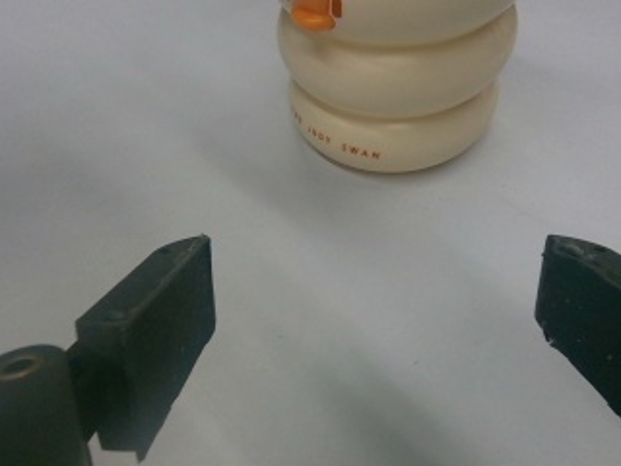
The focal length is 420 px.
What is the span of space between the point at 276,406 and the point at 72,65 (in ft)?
0.866

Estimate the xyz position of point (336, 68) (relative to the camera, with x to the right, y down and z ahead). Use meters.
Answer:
(0.010, -0.060, 0.154)

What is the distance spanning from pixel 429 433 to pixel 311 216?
100 mm

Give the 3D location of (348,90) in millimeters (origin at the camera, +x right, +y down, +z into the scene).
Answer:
(15, -54, 158)

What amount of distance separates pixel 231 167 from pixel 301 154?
36mm

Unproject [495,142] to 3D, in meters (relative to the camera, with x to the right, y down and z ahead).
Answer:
(0.092, -0.045, 0.203)

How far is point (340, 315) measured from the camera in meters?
0.161

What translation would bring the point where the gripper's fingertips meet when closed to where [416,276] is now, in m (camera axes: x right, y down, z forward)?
(0.027, 0.009, 0.055)

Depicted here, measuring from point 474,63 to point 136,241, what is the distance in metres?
0.159

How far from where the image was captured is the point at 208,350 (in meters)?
0.159

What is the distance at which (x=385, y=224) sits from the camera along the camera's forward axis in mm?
183

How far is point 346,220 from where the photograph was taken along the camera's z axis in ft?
0.612

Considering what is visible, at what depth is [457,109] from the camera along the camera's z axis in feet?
0.554

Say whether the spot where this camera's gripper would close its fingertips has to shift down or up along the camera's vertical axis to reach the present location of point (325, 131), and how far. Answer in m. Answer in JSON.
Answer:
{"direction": "up", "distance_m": 0.053}

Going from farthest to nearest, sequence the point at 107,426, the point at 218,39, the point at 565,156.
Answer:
the point at 218,39 → the point at 565,156 → the point at 107,426

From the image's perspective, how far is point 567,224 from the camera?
0.563 feet

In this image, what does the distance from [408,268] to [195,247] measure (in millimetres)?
102

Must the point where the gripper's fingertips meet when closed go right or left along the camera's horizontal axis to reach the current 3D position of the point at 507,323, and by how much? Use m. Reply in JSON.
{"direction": "right", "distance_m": 0.057}

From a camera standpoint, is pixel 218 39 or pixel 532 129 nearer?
pixel 532 129

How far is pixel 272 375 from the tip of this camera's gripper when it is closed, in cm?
6.5

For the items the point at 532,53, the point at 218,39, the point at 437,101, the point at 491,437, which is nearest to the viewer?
the point at 491,437

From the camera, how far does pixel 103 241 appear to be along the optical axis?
196 millimetres

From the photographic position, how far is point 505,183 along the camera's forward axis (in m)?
0.188

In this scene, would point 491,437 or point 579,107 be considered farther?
point 579,107

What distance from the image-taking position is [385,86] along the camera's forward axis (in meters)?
0.152

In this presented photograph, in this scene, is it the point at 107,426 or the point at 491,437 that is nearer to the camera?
the point at 107,426

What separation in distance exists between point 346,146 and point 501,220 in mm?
74
